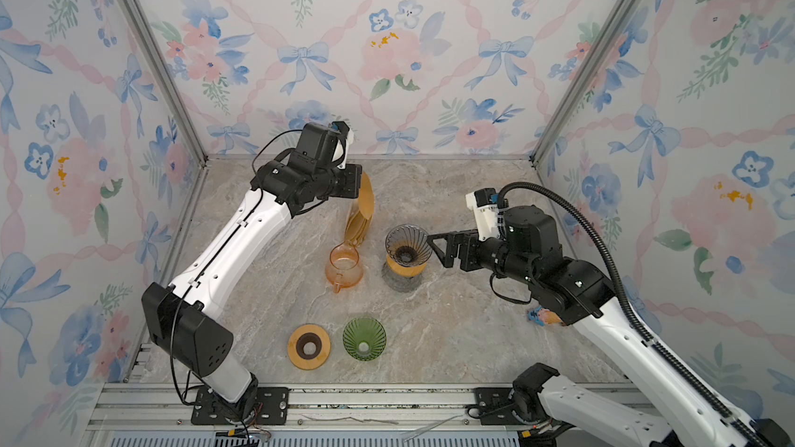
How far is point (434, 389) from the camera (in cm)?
78.9
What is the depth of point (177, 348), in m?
0.457
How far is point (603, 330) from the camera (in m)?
0.455
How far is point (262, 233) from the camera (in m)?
0.486
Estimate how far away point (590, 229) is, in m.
0.462
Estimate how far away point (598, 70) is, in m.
0.990
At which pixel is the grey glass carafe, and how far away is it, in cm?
(400, 283), 89.9 cm
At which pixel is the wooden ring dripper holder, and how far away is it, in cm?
(416, 270), 85.7 cm
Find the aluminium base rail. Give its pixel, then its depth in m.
(403, 421), 0.745 m
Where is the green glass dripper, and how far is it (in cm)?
(365, 339), 85.7 cm
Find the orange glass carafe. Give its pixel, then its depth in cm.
(344, 267), 97.8 cm
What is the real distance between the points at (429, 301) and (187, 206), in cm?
82.6
